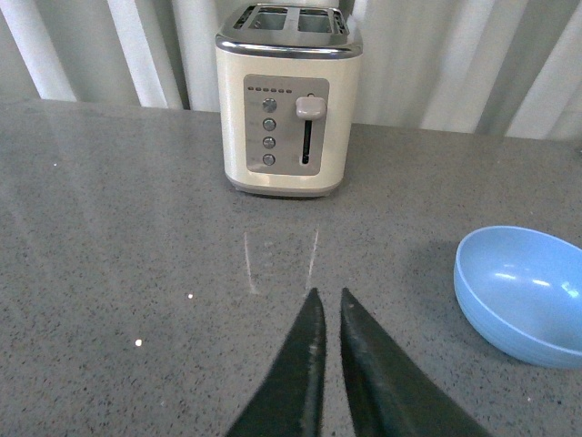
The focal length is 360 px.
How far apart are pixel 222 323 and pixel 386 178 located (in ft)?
1.14

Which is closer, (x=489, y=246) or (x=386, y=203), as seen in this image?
(x=489, y=246)

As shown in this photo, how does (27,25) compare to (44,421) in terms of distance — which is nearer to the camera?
(44,421)

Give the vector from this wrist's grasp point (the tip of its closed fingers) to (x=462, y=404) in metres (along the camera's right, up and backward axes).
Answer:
(0.120, -0.114, -0.168)

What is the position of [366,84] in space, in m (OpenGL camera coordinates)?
(0.128, 0.233, -0.606)

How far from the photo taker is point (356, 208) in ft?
1.60

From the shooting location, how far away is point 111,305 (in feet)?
1.10

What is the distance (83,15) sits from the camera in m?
0.60

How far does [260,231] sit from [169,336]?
0.17 metres

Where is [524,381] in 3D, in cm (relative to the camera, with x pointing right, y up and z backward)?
(18.7, -12.6, -28.8)

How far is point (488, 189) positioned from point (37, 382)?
58.0 centimetres

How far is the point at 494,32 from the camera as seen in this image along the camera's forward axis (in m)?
0.55

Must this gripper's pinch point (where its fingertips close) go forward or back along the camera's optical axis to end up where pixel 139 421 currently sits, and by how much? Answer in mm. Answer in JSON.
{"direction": "forward", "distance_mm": 149}

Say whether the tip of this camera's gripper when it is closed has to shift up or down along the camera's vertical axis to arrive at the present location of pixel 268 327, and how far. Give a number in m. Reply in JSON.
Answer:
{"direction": "down", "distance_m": 0.071}

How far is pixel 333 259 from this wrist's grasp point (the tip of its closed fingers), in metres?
0.30

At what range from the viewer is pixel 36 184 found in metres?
0.51

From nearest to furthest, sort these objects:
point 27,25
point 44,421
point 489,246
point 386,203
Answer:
point 44,421
point 489,246
point 386,203
point 27,25

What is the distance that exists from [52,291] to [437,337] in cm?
36.3

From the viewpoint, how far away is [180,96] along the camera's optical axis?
0.68 meters

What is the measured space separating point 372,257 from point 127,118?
1.809 ft

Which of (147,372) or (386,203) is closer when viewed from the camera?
(147,372)

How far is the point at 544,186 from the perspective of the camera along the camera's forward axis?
55.2 cm

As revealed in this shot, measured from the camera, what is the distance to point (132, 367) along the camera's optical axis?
0.28 m

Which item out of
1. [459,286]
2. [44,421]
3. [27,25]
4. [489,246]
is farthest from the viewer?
[27,25]

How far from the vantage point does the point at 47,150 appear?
591 millimetres

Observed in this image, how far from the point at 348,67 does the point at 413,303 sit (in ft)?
0.80

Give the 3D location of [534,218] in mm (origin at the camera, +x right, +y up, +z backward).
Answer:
(323, 8, -476)
